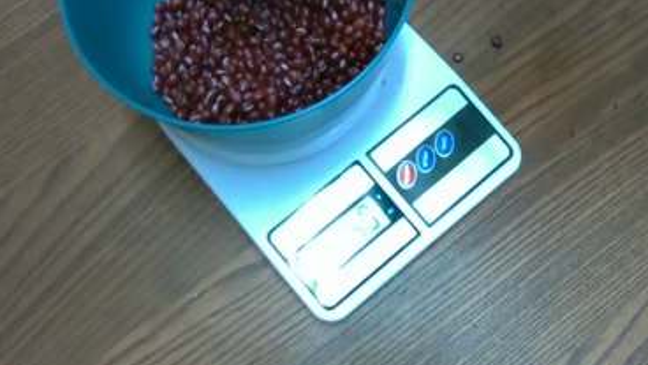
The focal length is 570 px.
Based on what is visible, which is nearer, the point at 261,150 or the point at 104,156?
the point at 261,150

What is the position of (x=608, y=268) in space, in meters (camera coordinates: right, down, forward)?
(0.166, 0.050, 0.316)

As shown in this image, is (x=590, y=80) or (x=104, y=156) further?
(x=104, y=156)

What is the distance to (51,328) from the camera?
0.346 m

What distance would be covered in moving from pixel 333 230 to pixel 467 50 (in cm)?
14.9

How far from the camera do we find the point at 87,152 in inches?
14.93

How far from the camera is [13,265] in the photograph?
1.186 ft

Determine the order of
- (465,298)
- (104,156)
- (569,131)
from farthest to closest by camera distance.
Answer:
(104,156)
(569,131)
(465,298)

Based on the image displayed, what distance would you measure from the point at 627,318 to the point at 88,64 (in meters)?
0.309

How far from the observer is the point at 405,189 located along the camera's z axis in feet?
1.074

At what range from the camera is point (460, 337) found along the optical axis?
31.5cm

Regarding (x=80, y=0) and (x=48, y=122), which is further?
(x=48, y=122)

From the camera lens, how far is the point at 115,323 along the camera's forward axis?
0.342m

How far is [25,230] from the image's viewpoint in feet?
1.206

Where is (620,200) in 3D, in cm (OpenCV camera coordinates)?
(17.8, 1.0, 32.8)

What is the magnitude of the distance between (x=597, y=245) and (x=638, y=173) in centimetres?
5.3

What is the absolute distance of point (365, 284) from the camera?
0.316 metres

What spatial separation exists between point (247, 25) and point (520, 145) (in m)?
0.175

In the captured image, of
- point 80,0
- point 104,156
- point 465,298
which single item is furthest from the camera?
point 104,156

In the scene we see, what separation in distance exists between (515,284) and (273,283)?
0.463ft

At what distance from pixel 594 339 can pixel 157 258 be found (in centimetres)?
26.0

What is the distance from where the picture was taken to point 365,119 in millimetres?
338

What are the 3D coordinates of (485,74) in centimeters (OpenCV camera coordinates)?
(10.3, -6.8, 36.2)
